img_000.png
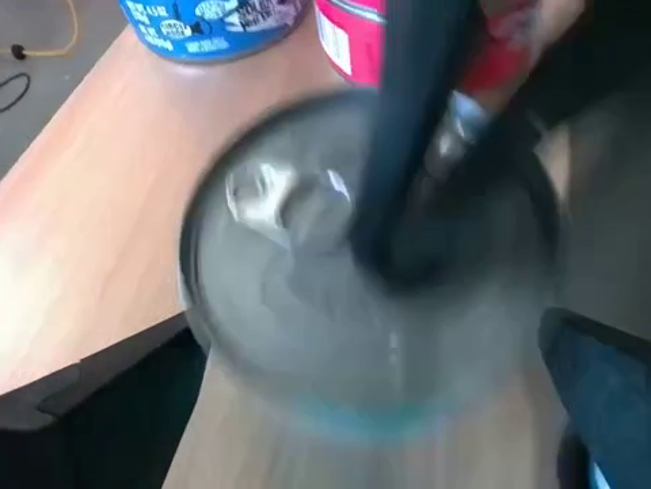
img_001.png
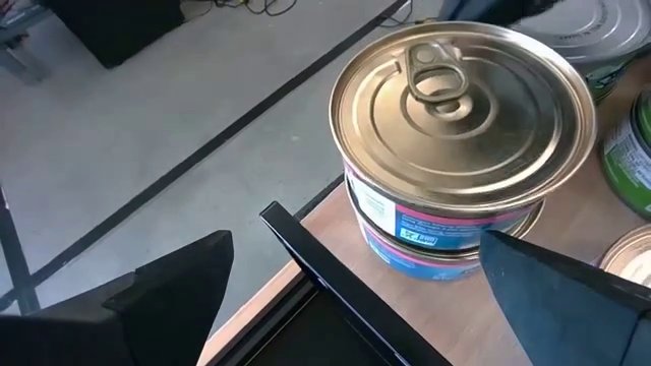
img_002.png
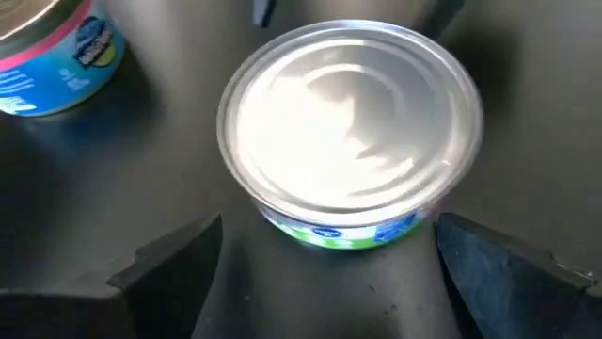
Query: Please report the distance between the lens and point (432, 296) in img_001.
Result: Close to 16.2 cm.
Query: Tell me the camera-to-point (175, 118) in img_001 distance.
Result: The depth is 171.9 cm.
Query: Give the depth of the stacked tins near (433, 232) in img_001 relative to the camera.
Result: That's 11.4 cm.
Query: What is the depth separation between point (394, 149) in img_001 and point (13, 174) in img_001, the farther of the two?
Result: By about 160.5 cm.
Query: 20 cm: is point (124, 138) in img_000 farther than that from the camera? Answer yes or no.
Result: no
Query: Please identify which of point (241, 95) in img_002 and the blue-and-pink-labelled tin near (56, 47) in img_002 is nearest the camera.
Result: That would be point (241, 95) in img_002.
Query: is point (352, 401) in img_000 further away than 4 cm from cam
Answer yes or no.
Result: yes
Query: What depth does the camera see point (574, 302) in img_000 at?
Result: Approximately 25.3 cm.
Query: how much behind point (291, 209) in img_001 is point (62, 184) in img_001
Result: Something like 30.5 cm.
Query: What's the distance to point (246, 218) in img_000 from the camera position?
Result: Around 9.7 cm.
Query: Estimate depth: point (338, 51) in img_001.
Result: About 177.5 cm from the camera.
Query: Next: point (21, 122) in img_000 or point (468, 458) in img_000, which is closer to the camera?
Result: Looks like point (468, 458) in img_000.
